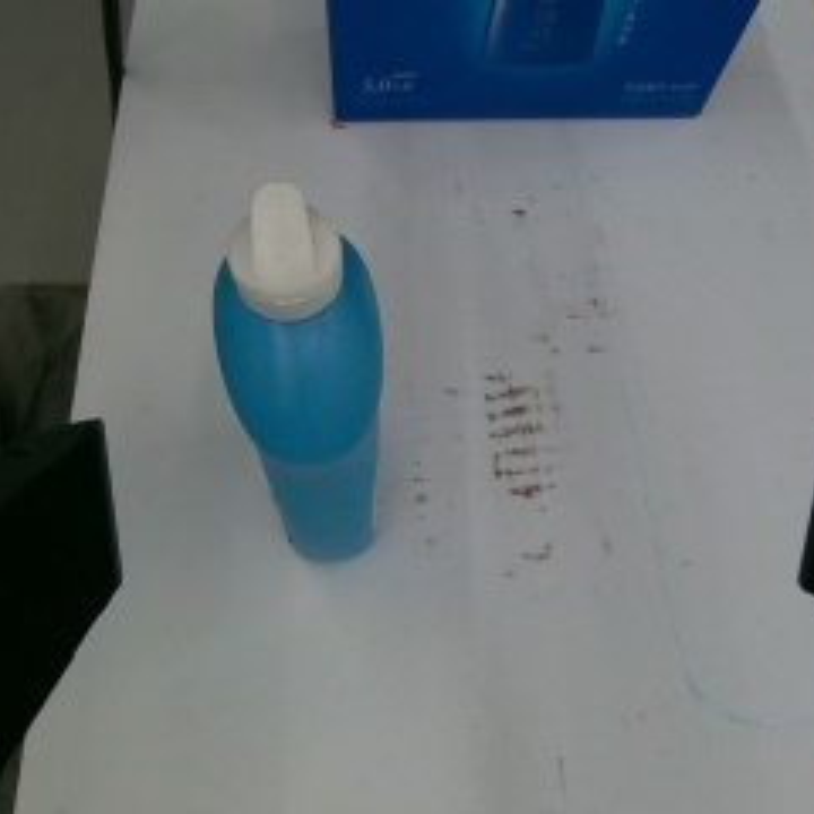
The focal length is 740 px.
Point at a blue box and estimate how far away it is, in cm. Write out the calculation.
Pixel: (432, 59)
Edges: (334, 61), (724, 61)
Size in the image = 724 − 334 = 390 px
Real size ≈ 24.1 cm
Depth = focal length × real size / size in the image = 740 × 24.1 / 390 = 45.7 cm
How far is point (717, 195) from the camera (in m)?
0.47
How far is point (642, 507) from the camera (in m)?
0.38
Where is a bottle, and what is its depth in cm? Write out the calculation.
Pixel: (296, 313)
Edges: (222, 371), (381, 371)
Size in the image = 381 − 222 = 159 px
Real size ≈ 4.9 cm
Depth = focal length × real size / size in the image = 740 × 4.9 / 159 = 22.8 cm
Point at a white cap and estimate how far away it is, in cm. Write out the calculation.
Pixel: (283, 259)
Edges: (241, 293), (324, 217)
Size in the image = √((324 − 241)² + (293 − 217)²) = 113 px
Real size ≈ 3.3 cm
Depth = focal length × real size / size in the image = 740 × 3.3 / 113 = 21.6 cm
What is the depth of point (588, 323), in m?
0.42
